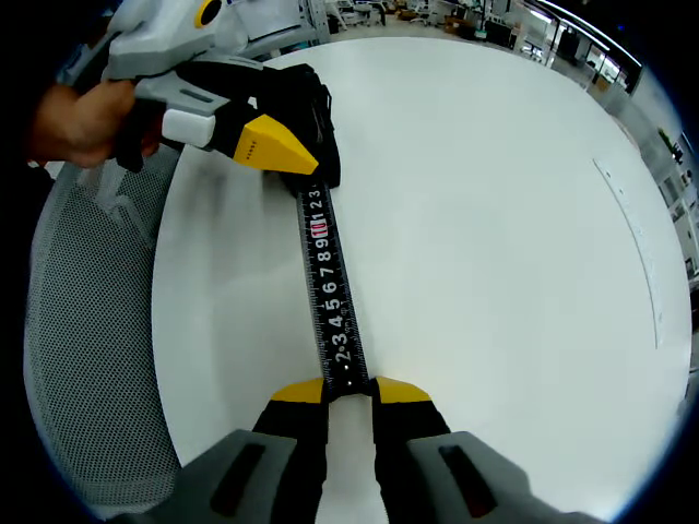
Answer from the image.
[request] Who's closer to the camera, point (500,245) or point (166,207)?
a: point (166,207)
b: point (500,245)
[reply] b
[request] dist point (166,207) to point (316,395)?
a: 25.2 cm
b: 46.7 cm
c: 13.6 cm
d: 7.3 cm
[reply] a
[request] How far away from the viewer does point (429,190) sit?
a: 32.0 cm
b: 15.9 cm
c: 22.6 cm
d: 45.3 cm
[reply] b
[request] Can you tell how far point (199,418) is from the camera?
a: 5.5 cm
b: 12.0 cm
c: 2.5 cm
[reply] b
